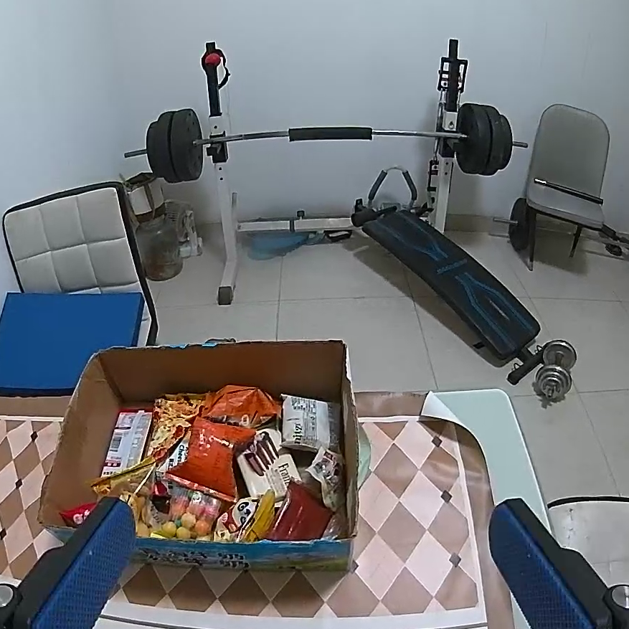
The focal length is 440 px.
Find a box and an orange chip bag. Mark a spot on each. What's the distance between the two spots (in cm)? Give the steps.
Box: at (116, 379), depth: about 58.8 cm
Orange chip bag: at (207, 470), depth: about 48.3 cm
Gap across the image: about 19.0 cm
Depth gap = 58.8 - 48.3 = 10.5 cm
Distance = sqrt(gap across the image^2 + depth gap^2) = sqrt(19.0^2 + 10.5^2) = 21.7 cm
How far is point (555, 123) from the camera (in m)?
1.682
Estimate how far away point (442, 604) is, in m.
0.431
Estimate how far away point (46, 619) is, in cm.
6.7
